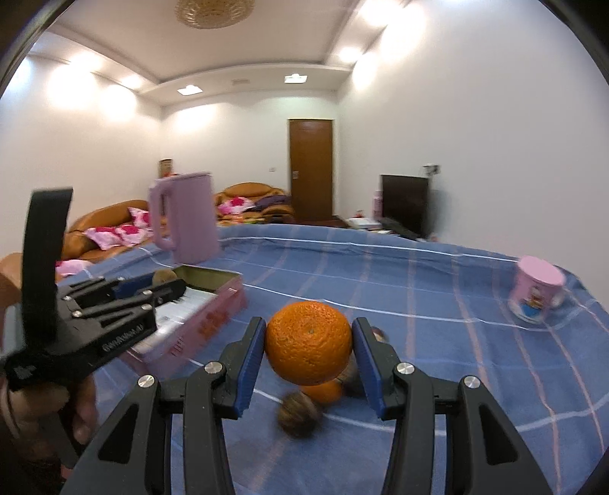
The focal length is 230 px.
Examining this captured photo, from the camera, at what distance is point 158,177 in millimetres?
3688

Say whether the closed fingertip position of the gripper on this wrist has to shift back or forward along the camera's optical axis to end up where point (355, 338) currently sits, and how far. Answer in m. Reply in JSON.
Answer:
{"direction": "back", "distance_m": 0.024}

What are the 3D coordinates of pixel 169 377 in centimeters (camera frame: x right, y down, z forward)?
(-14.6, 12.3, 19.7)

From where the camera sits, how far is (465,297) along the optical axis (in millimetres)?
337

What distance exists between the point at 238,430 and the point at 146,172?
4528mm

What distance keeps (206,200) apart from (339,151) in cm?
413.2

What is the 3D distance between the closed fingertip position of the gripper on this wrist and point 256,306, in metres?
0.228

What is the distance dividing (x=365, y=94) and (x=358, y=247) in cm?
306.2

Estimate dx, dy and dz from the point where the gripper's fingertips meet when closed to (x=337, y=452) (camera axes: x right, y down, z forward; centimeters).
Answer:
(2.2, 10.9, 0.4)

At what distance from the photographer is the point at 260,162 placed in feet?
13.366

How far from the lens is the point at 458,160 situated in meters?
1.183

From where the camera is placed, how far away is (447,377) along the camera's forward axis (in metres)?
0.188

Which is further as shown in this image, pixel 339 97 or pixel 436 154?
pixel 339 97

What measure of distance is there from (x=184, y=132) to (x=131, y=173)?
147.6 centimetres

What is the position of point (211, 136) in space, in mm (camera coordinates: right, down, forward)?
(-1833, -2399, 3759)

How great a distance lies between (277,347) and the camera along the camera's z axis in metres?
0.104

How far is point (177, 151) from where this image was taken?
146.60 inches

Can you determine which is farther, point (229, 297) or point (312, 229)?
point (312, 229)

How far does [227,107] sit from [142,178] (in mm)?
2069

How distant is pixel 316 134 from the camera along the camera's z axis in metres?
4.039

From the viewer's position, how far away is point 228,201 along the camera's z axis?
351.8 centimetres

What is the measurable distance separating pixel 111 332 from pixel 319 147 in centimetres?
464.3

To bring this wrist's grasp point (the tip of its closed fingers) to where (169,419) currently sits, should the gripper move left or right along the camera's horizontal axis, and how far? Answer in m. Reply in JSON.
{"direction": "left", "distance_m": 0.049}

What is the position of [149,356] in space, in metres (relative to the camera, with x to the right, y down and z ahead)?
(-0.151, 0.091, 0.174)

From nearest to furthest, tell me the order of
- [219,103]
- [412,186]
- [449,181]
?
[449,181]
[412,186]
[219,103]

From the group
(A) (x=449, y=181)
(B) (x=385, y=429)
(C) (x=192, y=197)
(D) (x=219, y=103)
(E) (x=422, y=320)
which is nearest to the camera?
(B) (x=385, y=429)

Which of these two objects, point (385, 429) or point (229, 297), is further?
point (229, 297)
